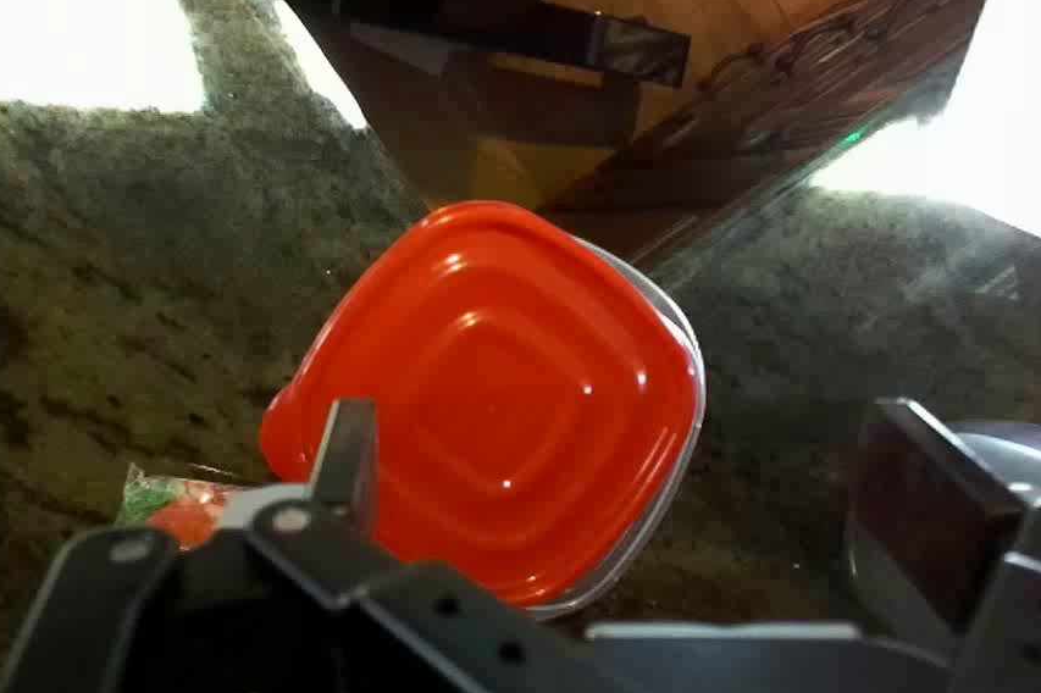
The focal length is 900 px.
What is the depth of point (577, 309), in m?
0.379
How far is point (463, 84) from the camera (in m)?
1.327
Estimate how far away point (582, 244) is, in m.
0.384
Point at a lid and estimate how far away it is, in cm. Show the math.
Pixel: (498, 384)
Opposite edges: (345, 298), (664, 512)
Span in pixels = sqrt((664 - 345)^2 + (512 - 298)^2) = 384 px
Actual span ≈ 16.6 cm
Depth = focal length * actual span / span in pixels = 900 * 16.6 / 384 = 38.9 cm
